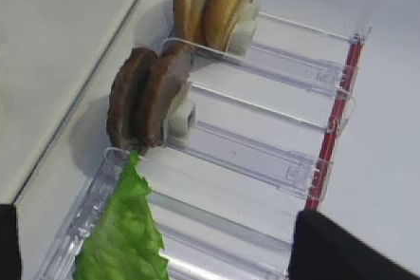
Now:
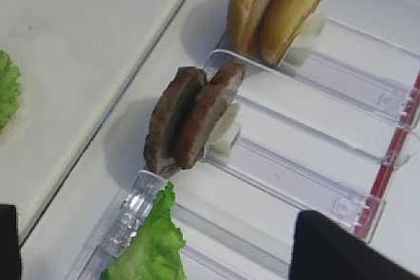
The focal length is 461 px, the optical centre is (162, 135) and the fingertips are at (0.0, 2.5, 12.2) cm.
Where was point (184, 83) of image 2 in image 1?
[138, 58]
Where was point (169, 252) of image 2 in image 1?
[137, 204]
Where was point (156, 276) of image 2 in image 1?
[128, 233]
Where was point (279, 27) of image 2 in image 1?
[219, 11]
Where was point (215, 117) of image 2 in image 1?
[170, 91]
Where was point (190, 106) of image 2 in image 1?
[145, 80]
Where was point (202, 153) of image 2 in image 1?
[162, 134]
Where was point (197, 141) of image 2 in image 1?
[155, 111]
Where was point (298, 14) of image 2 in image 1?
out of view
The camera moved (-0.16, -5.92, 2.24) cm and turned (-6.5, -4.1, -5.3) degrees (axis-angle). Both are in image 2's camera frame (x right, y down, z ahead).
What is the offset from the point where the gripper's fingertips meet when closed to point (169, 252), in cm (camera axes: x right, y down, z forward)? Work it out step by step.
In image 1: (137, 204)
Lens distortion: small
Without the rotation = (137, 204) rotated by (6.5, 4.1, 5.3) degrees = (166, 150)
Shift in y = 150 - 252 = -102 px
Pixels from centre = 150 - 135 = 15 px
Depth = (focal length · move down - pixels from centre · move ahead) / shift = (461 · (-5.92) - 15 · 2.24) / (-102) = (-2729.12 - 33.6) / (-102) = -2762.72 / (-102) = 27.1 cm
Right of the camera = (x - centre x) · depth / focal length = (169 - 162) · 27.1 / 461 = 0.4 cm
Down from the camera = (y - centre y) · depth / focal length = (252 - 135) · 27.1 / 461 = 6.9 cm
From the fingertips = (right, down, depth) - fingertips = (0.4, 6.9, 27.1) - (0.0, 2.5, 12.2) = (0.4, 4.4, 14.9) cm
Between the fingers? no
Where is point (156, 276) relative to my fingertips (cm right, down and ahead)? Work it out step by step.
In image 1: (128, 233)
Lens distortion: small
Without the rotation = (128, 233) rotated by (6.5, 4.1, 5.3) degrees = (155, 177)
Shift in y = 177 - 276 = -99 px
Pixels from centre = 177 - 135 = 42 px
Depth = (focal length · move down - pixels from centre · move ahead) / shift = (461 · (-5.92) - 42 · 2.24) / (-99) = (-2729.12 - 94.08) / (-99) = -2823.2 / (-99) = 28.5 cm
Right of the camera = (x - centre x) · depth / focal length = (156 - 162) · 28.5 / 461 = -0.4 cm
Down from the camera = (y - centre y) · depth / focal length = (276 - 135) · 28.5 / 461 = 8.7 cm
From the fingertips = (right, down, depth) - fingertips = (-0.4, 8.7, 28.5) - (0.0, 2.5, 12.2) = (-0.4, 6.2, 16.3) cm
Between the fingers? no
